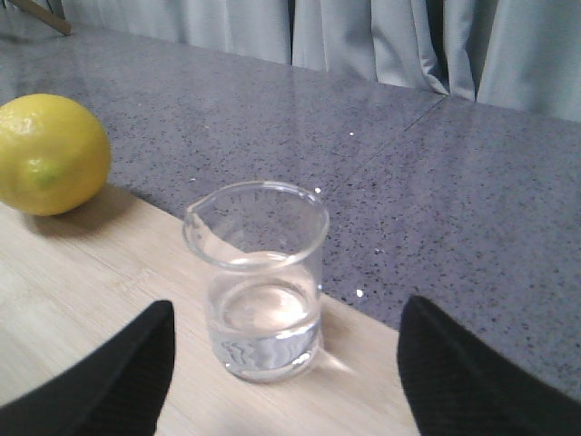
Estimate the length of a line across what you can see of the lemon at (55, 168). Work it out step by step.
True size ~ 6.2 cm
Endpoints: (55, 95), (55, 213)
Size in the image = 213 - 95 = 118 px
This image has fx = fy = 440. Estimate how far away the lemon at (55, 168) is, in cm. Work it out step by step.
Distance = focal length * true size / size in the image = 440 * 6.2 / 118 = 23.1 cm
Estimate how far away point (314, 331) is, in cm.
17.1
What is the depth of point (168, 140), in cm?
38.3
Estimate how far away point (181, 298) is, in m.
0.20
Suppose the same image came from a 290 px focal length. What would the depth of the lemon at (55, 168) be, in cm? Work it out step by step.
Distance = focal length * true size / size in the image = 290 * 6.2 / 118 = 15.2 cm
